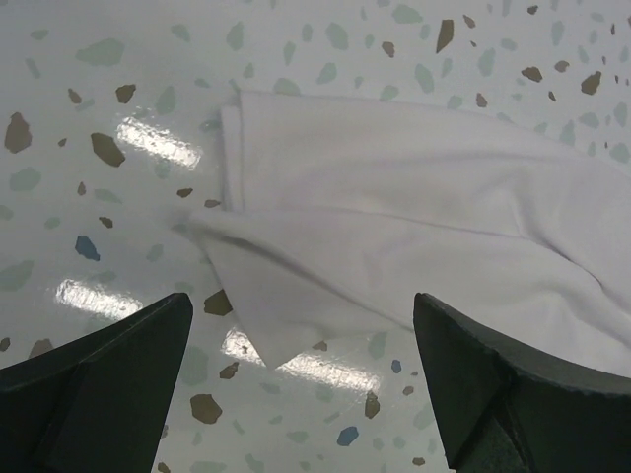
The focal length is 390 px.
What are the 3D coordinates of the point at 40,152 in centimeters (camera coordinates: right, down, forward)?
(-15.0, -4.7, 20.2)

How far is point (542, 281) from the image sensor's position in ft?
0.947

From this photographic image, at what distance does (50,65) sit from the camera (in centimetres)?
20.2

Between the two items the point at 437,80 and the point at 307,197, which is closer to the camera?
the point at 307,197

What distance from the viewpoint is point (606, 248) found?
313 mm

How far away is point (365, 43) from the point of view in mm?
250

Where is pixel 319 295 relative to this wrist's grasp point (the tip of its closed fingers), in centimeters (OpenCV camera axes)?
(0.7, 1.1, 9.9)

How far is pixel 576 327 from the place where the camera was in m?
0.307

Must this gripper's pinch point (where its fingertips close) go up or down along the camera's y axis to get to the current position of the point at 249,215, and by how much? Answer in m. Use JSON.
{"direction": "up", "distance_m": 0.039}

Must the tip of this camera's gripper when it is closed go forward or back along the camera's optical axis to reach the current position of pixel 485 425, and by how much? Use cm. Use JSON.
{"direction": "back", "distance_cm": 6.2}

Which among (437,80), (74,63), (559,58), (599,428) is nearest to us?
(599,428)

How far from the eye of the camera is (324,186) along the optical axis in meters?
0.246

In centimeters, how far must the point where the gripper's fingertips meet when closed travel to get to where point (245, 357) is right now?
10.7

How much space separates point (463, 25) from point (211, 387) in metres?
0.297

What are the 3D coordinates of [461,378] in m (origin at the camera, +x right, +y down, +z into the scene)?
(0.036, 0.036, 0.100)

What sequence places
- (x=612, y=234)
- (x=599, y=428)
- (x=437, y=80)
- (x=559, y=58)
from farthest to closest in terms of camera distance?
(x=612, y=234) > (x=559, y=58) > (x=437, y=80) > (x=599, y=428)

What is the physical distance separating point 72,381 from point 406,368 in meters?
0.228

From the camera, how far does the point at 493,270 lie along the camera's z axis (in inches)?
11.01

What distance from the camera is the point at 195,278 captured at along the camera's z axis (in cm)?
22.6

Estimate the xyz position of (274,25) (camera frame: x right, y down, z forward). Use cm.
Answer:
(-2.9, -13.2, 23.4)

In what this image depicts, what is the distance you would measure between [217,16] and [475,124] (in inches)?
7.33

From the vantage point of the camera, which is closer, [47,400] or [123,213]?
[47,400]

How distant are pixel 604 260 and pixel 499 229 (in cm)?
10.9

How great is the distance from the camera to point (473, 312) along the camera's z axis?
278mm

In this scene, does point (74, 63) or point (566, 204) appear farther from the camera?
point (566, 204)

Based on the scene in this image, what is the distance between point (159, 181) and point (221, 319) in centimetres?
8.8

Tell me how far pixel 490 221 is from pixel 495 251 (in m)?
0.023
